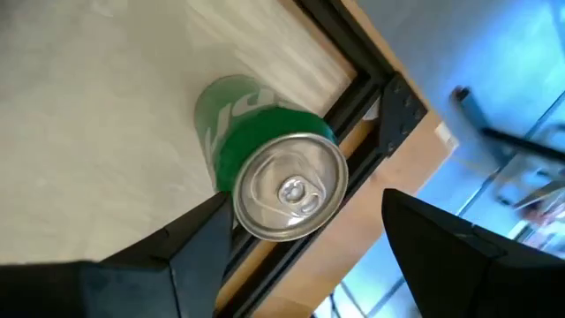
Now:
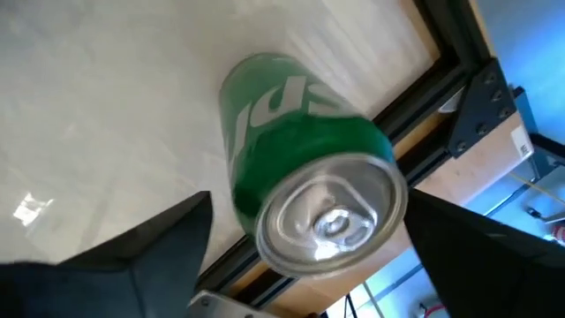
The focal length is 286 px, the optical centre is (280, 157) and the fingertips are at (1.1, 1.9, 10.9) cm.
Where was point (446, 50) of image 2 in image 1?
[358, 69]
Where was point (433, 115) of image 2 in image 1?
[360, 122]
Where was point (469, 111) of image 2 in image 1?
[388, 116]
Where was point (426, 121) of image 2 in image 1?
[357, 128]
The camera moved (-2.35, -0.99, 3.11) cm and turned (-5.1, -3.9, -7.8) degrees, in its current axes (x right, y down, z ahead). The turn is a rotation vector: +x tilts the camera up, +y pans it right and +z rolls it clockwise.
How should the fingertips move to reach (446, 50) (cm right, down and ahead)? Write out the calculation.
Match in image 1: (358, 69)
Lens distortion: small
With the camera's turn undone = (358, 69) rotated by (5.1, 3.9, 7.8) degrees = (396, 51)
Shift in x = 396 − 446 = -50 px
Pixels from centre = 396 − 280 = 116 px
Depth = (focal length × move right − pixels from centre × move ahead) ÷ shift = (286 × (-2.35) − 116 × 3.11) ÷ (-50) = (-672.1 − 360.76) ÷ (-50) = -1032.86 ÷ (-50) = 20.7 cm
Right of the camera = (x − centre x) × depth ÷ focal length = (446 − 280) × 20.7 ÷ 286 = 12.0 cm
Down from the camera = (y − centre y) × depth ÷ focal length = (50 − 157) × 20.7 ÷ 286 = -7.7 cm
Offset = (right, down, depth) − fingertips = (12.0, -7.7, 20.7) − (1.1, 1.9, 10.9) = (10.9, -9.6, 9.8) cm
Would closing now pinch that exact spot? no
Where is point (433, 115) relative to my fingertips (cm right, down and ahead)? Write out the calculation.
Match in image 1: (360, 122)
Lens distortion: small
With the camera's turn undone = (360, 122) rotated by (5.1, 3.9, 7.8) degrees = (389, 108)
Shift in x = 389 − 433 = -44 px
Pixels from centre = 389 − 280 = 109 px
Depth = (focal length × move right − pixels from centre × move ahead) ÷ shift = (286 × (-2.35) − 109 × 3.11) ÷ (-44) = (-672.1 − 338.99) ÷ (-44) = -1011.09 ÷ (-44) = 23.0 cm
Right of the camera = (x − centre x) × depth ÷ focal length = (433 − 280) × 23.0 ÷ 286 = 12.3 cm
Down from the camera = (y − centre y) × depth ÷ focal length = (115 − 157) × 23.0 ÷ 286 = -3.4 cm
Offset = (right, down, depth) − fingertips = (12.3, -3.4, 23.0) − (1.1, 1.9, 10.9) = (11.2, -5.3, 12.1) cm
Would closing now pinch that exact spot? no
